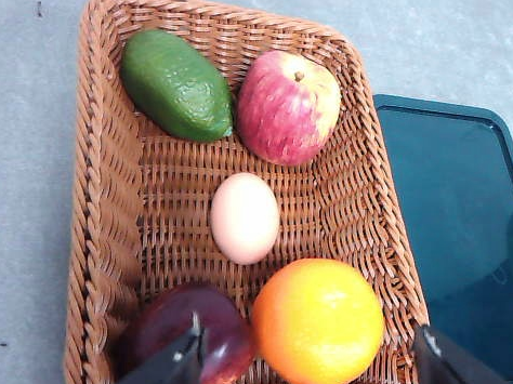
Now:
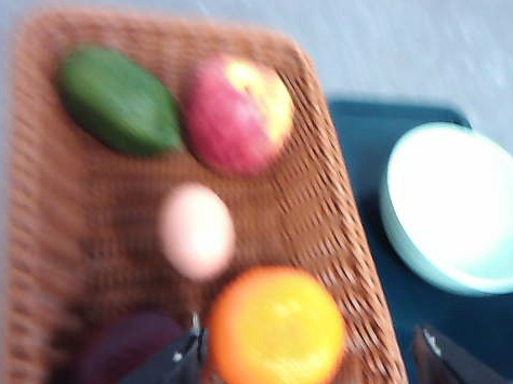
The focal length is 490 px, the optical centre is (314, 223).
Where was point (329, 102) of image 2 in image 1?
[372, 98]
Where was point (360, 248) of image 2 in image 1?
[401, 244]
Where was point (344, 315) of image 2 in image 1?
[382, 308]
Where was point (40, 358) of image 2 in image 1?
[103, 325]
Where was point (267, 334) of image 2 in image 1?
[312, 320]
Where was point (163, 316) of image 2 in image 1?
[216, 295]
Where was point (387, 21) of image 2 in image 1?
[432, 20]
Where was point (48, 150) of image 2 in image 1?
[111, 130]
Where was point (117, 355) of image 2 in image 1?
[173, 329]
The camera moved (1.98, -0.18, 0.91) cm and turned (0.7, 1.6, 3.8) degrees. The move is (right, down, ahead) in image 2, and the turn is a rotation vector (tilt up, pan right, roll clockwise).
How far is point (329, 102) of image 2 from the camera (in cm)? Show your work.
Same point in image 1: (372, 98)
Lens distortion: small
With the camera's turn undone = (372, 98) rotated by (-0.7, -1.6, -3.8) degrees = (350, 102)
Shift in x = 350 - 329 = 21 px
Pixels from centre = 350 - 314 = 36 px
Depth = (focal length · move right - pixels from centre · move ahead) / shift = (490 · 1.98 - 36 · 0.91) / 21 = (970.2 - 32.76) / 21 = 937.44 / 21 = 44.6 cm
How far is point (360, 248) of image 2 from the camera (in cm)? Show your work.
Same point in image 1: (401, 244)
Lens distortion: small
With the camera's turn undone = (401, 244) rotated by (-0.7, -1.6, -3.8) degrees = (388, 245)
Shift in x = 388 - 360 = 28 px
Pixels from centre = 388 - 314 = 74 px
Depth = (focal length · move right - pixels from centre · move ahead) / shift = (490 · 1.98 - 74 · 0.91) / 28 = (970.2 - 67.34) / 28 = 902.86 / 28 = 32.2 cm
